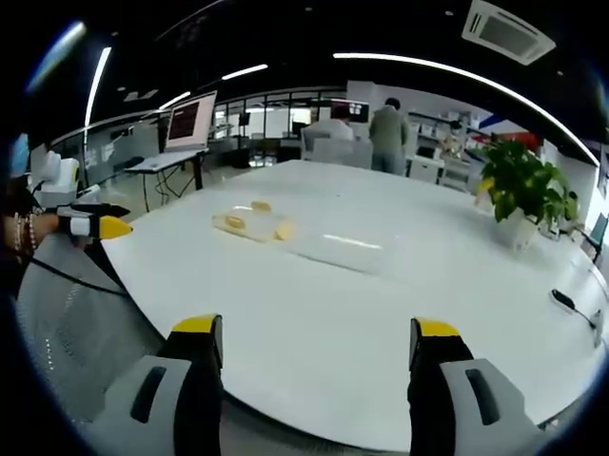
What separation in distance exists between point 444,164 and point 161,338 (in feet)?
11.258

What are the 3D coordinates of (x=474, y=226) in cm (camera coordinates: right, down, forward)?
(53.9, -1.5, 51.0)

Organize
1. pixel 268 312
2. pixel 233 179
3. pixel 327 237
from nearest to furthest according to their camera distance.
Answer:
pixel 268 312
pixel 327 237
pixel 233 179

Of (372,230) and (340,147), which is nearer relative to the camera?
(372,230)

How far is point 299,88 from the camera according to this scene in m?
4.819

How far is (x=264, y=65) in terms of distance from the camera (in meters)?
4.032

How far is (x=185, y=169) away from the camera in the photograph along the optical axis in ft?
14.750

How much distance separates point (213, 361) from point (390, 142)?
2753 millimetres

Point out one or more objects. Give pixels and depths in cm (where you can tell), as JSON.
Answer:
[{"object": "container", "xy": [252, 223], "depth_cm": 42.0}, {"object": "lid", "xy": [345, 249], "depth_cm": 37.7}, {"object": "dark cable", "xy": [570, 307]}]

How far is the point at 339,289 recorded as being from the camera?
0.926ft

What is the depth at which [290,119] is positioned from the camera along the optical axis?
17.178ft

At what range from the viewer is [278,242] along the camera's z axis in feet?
1.272

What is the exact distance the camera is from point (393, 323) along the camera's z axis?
0.225 m

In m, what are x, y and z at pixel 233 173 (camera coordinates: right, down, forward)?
(-1.796, -1.329, 4.251)

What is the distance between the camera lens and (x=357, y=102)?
3.034m

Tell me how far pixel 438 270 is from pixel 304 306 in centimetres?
25.8

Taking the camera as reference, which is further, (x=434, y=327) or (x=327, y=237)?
(x=327, y=237)

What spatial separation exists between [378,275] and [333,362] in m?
0.169
